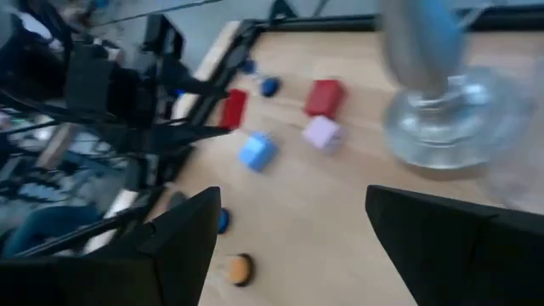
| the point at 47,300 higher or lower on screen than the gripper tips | lower |
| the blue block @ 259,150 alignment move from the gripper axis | left by 3.0 cm, down by 9.8 cm |
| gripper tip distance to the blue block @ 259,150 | 34.1 cm |
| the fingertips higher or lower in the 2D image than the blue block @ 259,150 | lower |
